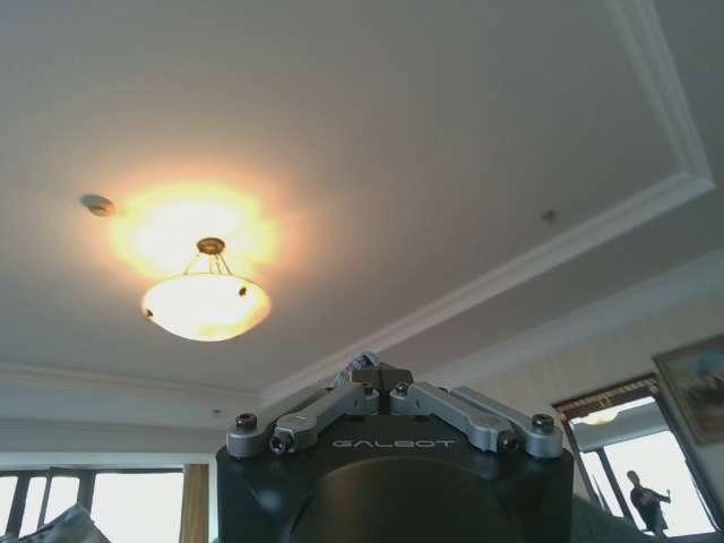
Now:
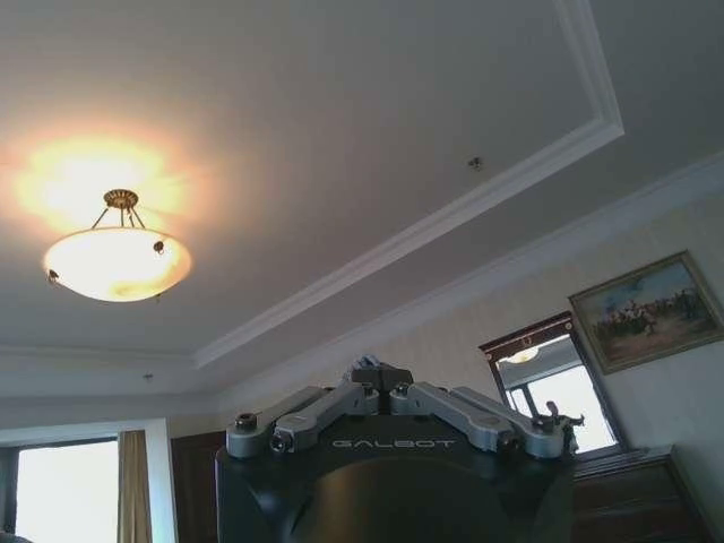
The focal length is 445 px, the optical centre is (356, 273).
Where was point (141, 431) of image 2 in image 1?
[205, 465]
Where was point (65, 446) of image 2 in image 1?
[136, 473]
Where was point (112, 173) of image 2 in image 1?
[205, 223]
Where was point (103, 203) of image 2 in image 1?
[195, 249]
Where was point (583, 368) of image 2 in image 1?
[671, 436]
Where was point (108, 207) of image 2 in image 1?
[199, 254]
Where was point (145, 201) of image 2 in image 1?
[232, 249]
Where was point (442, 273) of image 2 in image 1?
[512, 324]
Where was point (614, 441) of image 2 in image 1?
[714, 527]
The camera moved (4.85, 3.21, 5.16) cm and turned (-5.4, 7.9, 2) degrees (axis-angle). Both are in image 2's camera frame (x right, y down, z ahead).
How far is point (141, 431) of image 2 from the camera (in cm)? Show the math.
Same point in image 1: (205, 465)
Lens distortion: small
With the camera's turn undone = (205, 465) rotated by (5.4, -7.9, -2) degrees = (146, 433)
Shift in x = 146 − 141 = 5 px, too small to triangulate
Depth ≈ 483.3 cm
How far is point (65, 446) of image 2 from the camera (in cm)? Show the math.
Same point in image 1: (136, 473)
Lens distortion: small
With the camera's turn undone = (136, 473) rotated by (5.4, -7.9, -2) degrees = (71, 447)
Shift in x = 71 − 65 = 6 px, too small to triangulate
Depth ≈ 462.1 cm
